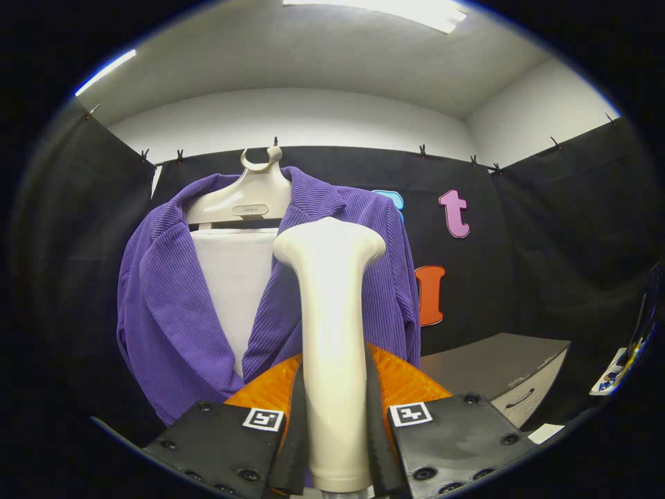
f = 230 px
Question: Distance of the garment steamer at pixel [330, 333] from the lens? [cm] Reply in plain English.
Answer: The garment steamer at pixel [330, 333] lies at roughly 11.0 cm from the camera.

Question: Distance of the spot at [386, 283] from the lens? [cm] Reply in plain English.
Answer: The spot at [386, 283] lies at roughly 28.1 cm from the camera.

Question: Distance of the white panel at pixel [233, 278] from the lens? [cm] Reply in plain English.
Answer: The white panel at pixel [233, 278] lies at roughly 24.8 cm from the camera.

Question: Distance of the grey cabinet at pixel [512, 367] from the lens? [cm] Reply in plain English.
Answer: The grey cabinet at pixel [512, 367] lies at roughly 35.4 cm from the camera.

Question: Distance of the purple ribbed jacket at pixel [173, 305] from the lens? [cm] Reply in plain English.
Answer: The purple ribbed jacket at pixel [173, 305] lies at roughly 20.9 cm from the camera.

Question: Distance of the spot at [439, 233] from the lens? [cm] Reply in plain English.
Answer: The spot at [439, 233] lies at roughly 99.4 cm from the camera.

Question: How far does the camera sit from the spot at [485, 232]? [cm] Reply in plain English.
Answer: The spot at [485, 232] appears at a camera distance of 102.0 cm.

